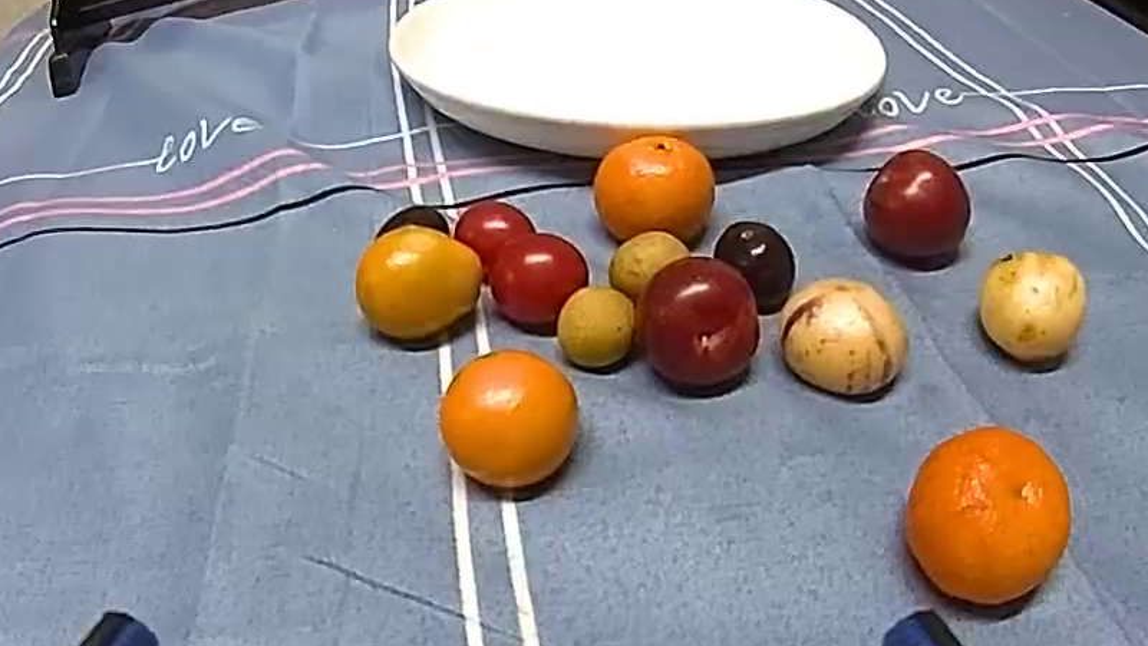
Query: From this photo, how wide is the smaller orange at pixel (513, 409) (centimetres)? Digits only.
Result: 3.7
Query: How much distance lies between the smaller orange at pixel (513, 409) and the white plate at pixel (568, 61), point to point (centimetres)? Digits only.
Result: 29.6
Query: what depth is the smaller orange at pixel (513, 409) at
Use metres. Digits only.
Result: 0.228
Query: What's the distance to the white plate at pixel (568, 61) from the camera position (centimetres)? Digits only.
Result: 46.3
